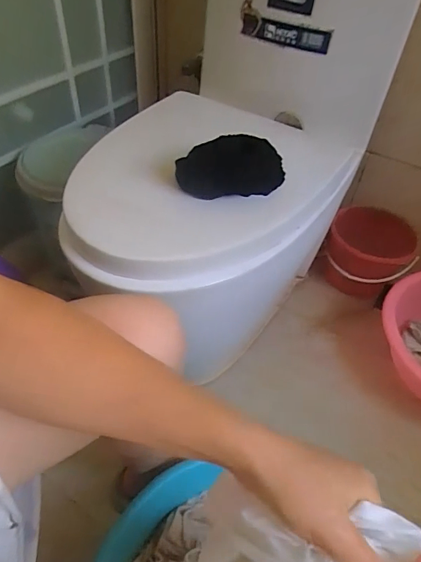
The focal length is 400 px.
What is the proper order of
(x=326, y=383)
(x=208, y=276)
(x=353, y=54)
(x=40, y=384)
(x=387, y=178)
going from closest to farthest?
1. (x=40, y=384)
2. (x=208, y=276)
3. (x=353, y=54)
4. (x=326, y=383)
5. (x=387, y=178)

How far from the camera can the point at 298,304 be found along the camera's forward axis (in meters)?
1.035

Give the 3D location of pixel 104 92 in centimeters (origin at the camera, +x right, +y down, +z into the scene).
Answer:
(-28.2, -50.0, 105.9)

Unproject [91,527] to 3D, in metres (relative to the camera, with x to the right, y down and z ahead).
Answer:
(-0.203, 0.417, 0.686)

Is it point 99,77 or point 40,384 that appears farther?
point 99,77

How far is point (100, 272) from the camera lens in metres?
0.516

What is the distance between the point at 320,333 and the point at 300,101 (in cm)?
53.3

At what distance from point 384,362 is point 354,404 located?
123 mm

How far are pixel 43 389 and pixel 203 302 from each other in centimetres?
30.6

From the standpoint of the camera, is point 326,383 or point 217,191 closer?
point 217,191

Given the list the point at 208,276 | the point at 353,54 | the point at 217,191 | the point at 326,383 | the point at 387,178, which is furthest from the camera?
the point at 387,178

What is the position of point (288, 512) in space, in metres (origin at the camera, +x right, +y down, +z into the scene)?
(0.049, 0.144, 0.255)

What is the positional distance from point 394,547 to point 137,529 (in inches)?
16.68

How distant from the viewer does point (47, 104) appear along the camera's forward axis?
3.080 feet

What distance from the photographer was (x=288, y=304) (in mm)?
1032

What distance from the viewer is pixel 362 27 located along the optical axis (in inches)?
25.36

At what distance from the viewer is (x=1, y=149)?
909 millimetres

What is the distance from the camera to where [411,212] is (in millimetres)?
1052

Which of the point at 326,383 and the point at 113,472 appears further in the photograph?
the point at 326,383

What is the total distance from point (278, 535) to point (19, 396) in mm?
196

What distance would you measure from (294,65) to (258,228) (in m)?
0.427

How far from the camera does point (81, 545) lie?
673 mm

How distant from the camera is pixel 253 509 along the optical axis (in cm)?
27.7
